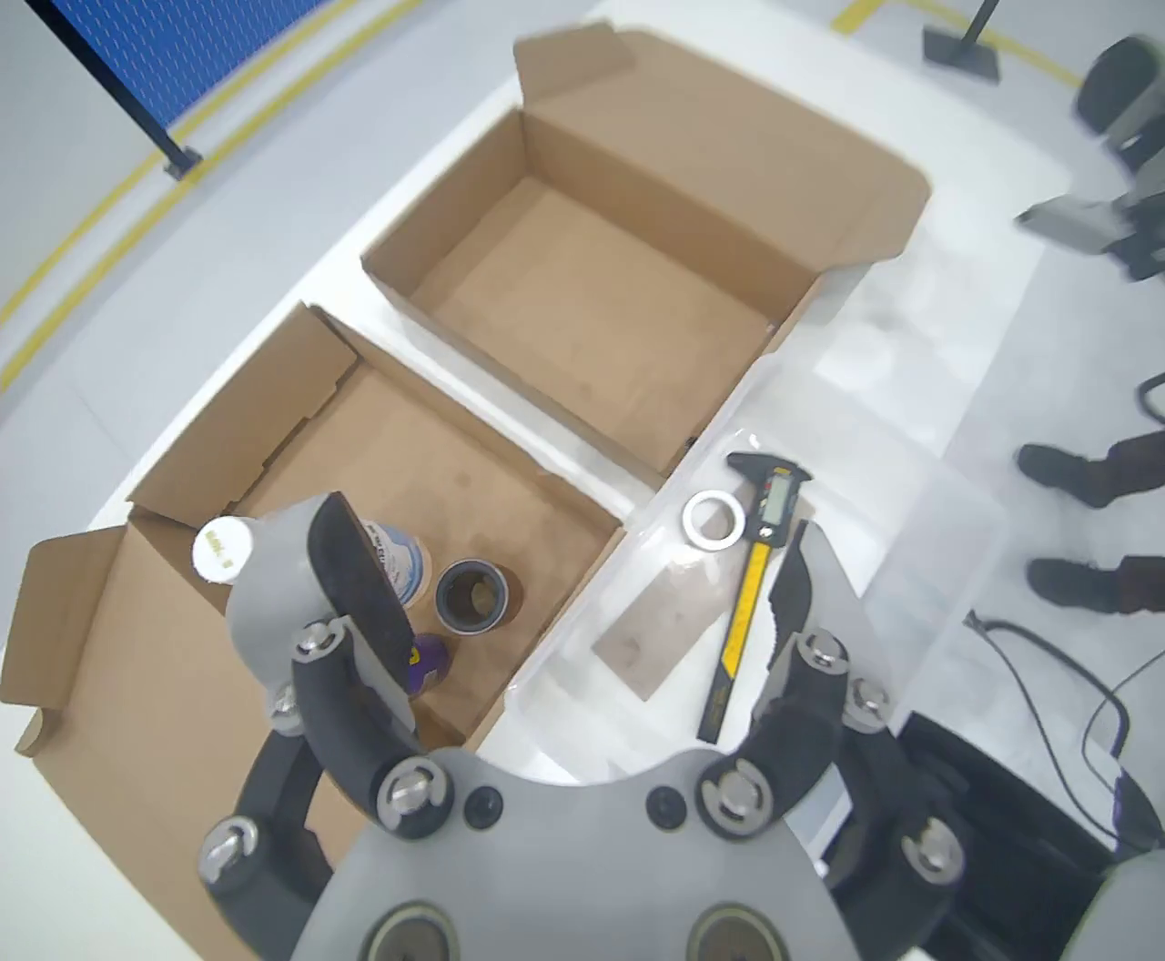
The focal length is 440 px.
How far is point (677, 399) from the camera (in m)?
0.388
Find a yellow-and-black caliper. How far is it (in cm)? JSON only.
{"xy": [746, 593], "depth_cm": 34.4}
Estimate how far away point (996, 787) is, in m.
0.638
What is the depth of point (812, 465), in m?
0.373
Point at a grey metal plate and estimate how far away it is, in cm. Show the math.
Location: (659, 637)
Endpoints: (618, 677), (723, 553)
Apparent span = √((723 - 618)² + (677 - 553)²) = 162 px
True span ≈ 13.1 cm
Distance = focal length × true span / apparent span = 440 × 13.1 / 162 = 35.6 cm
